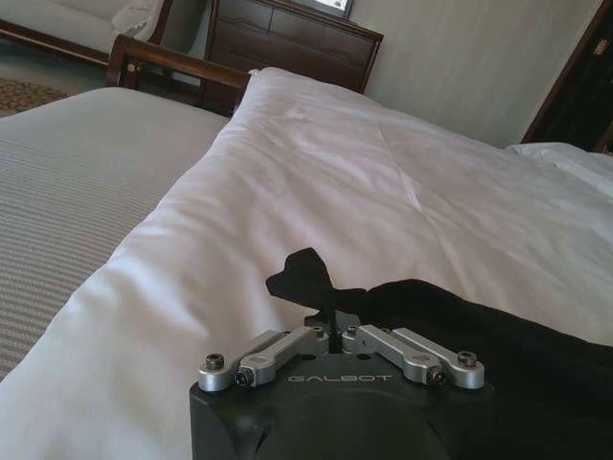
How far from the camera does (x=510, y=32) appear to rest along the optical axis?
295.8cm

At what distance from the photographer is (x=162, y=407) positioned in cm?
17.2

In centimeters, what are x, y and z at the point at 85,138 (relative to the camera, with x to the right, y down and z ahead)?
(-48.4, -21.0, 81.1)

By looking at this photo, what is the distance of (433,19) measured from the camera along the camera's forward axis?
9.591ft

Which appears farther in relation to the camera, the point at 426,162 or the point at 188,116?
the point at 188,116

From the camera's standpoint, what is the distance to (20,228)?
513 mm

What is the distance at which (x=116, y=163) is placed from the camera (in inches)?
29.83

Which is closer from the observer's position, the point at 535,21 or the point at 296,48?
the point at 296,48

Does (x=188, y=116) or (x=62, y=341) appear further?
(x=188, y=116)

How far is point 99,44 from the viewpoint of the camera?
2426 millimetres

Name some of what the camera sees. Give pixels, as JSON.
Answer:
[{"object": "black T-shirt", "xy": [498, 345]}]

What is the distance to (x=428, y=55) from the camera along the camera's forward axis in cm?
304.0

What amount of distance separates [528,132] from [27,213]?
368.0 centimetres

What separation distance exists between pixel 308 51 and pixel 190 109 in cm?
166.5

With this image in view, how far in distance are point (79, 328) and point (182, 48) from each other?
3.011m

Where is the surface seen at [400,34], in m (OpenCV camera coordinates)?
(0.724, -1.592, 2.971)

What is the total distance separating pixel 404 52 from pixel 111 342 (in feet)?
10.953

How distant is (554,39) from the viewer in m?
2.981
